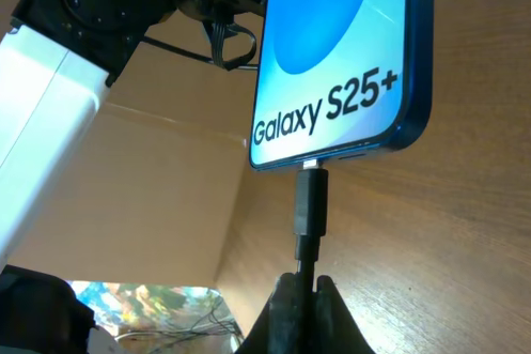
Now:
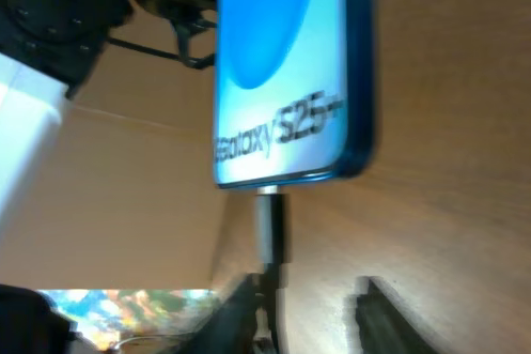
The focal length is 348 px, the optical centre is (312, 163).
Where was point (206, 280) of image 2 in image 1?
[212, 278]
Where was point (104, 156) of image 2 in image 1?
[119, 150]
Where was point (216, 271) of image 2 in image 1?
[222, 269]
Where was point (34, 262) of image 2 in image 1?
[46, 251]
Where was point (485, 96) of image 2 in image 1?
[512, 107]
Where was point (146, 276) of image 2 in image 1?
[154, 271]
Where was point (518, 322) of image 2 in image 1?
out of view
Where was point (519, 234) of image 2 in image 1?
out of view
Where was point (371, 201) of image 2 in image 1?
[388, 207]
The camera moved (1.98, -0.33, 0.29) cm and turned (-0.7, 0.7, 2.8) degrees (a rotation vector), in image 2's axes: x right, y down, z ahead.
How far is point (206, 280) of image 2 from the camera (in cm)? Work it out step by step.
Same point in image 1: (212, 278)
Lens distortion: small
Without the rotation = (212, 278) rotated by (0.7, -0.7, -2.8) degrees = (213, 279)
Shift in x = 213 − 206 = 7 px, too small to triangulate
Estimated depth ≈ 93.7 cm
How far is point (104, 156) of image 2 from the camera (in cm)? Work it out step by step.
Same point in image 1: (119, 150)
Lens distortion: small
Without the rotation = (119, 150) rotated by (0.7, -0.7, -2.8) degrees = (113, 155)
Shift in x = 113 − 104 = 9 px, too small to triangulate
Estimated depth ≈ 76.9 cm
